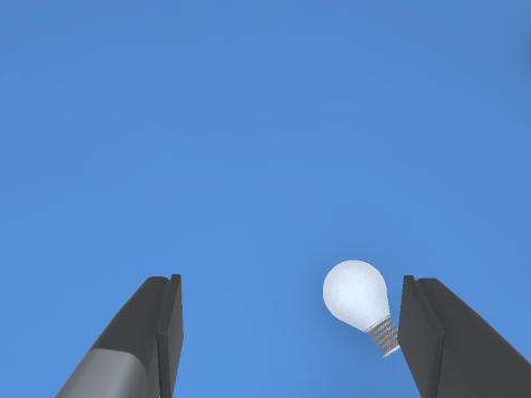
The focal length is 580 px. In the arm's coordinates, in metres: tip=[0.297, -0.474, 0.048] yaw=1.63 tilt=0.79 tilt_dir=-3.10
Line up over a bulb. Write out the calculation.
Bulb: at (362, 302)
Going straight down, the gripper lands at: (269, 374)
Offset right in the image: about 0.034 m
Offset up in the image: about 0.023 m
Image right, in the arm's axes = (cos(yaw), sin(yaw)) = (cos(1.63), sin(1.63)) = (-0.059, 0.998)
Image up, in the arm's axes = (-sin(yaw), cos(yaw)) = (-0.998, -0.059)
Move = offset right * image right + offset up * image up = 0.034 * (-0.059, 0.998) + 0.023 * (-0.998, -0.059) = (-0.025, 0.033) m
Goal = tip + move = (0.297, -0.474) + (-0.025, 0.033) = (0.272, -0.441) m
Length of the move = sqrt((-0.025)^2 + 0.033^2) = 0.041 m
Lined up before the move (within 0.02 m)? 0.041 >= 0.02, so no
